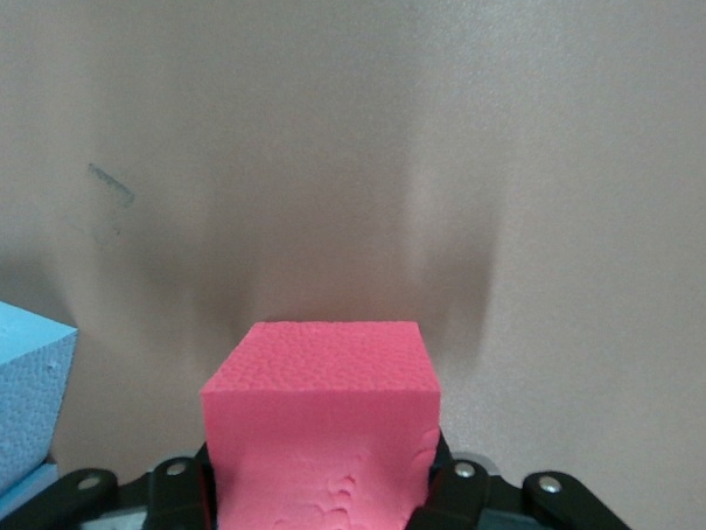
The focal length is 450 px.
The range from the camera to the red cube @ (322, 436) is 0.109 m.
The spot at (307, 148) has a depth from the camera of 0.160 m.
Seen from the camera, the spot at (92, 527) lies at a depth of 0.101 m.
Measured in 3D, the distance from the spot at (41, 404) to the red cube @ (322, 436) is 0.125 m.
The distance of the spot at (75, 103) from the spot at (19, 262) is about 0.064 m.
